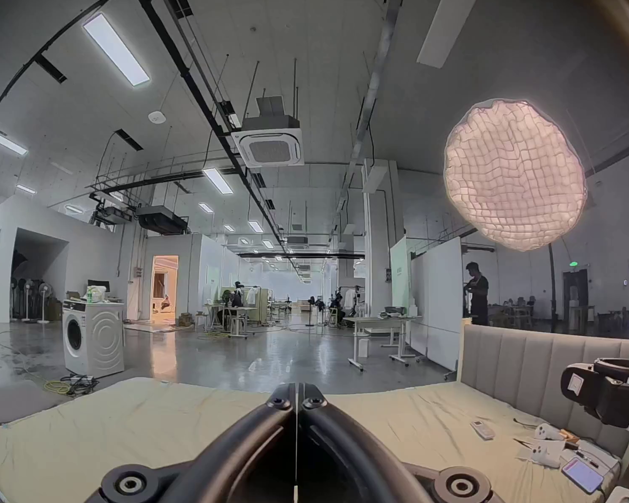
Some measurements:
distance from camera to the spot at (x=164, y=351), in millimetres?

It's 3404 mm away.

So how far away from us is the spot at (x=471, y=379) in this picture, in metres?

Approximately 1.036 m.

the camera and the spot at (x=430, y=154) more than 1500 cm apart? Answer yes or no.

No

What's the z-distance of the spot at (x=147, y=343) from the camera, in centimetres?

About 375.7 cm from the camera.

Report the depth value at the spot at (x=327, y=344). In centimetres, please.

Looks like 496.5 cm.

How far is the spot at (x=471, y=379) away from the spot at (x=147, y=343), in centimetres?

I get 512.9 cm.

